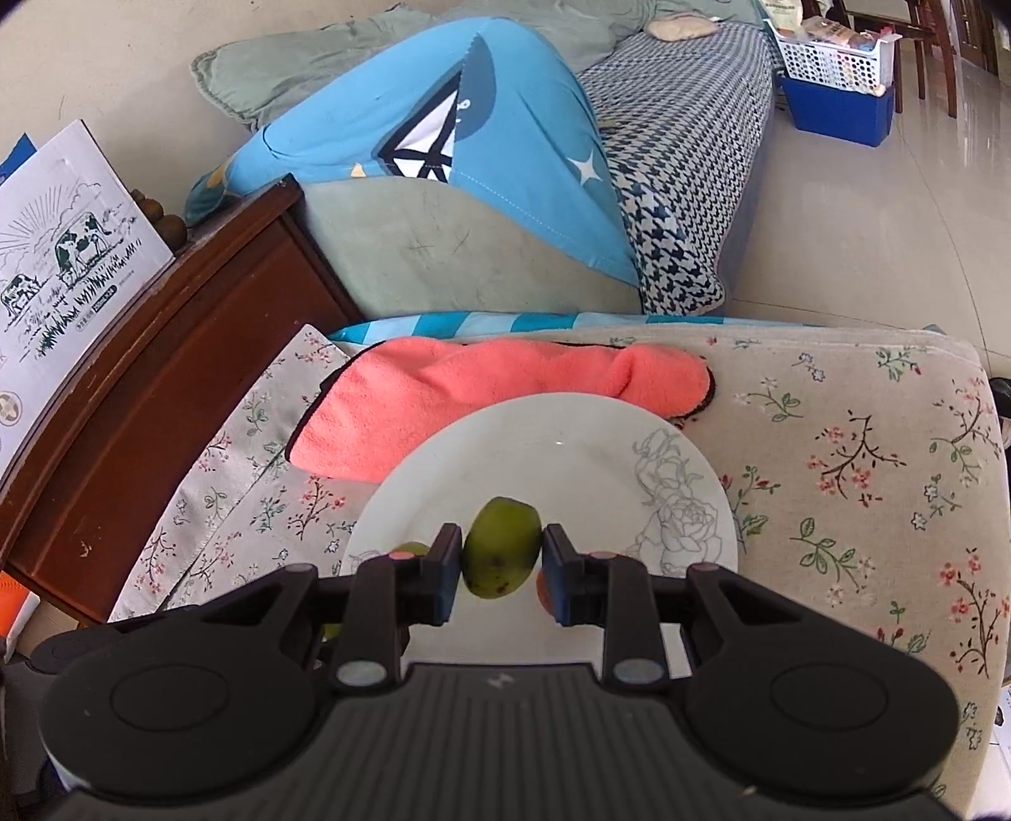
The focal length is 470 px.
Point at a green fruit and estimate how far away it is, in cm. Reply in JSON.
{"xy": [500, 554], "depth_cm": 13.1}
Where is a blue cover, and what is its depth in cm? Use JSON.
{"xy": [475, 103], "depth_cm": 24.7}
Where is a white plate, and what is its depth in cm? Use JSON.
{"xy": [601, 468], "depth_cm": 23.8}
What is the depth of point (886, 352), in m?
0.21
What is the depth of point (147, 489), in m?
0.34
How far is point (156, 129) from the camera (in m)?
0.49
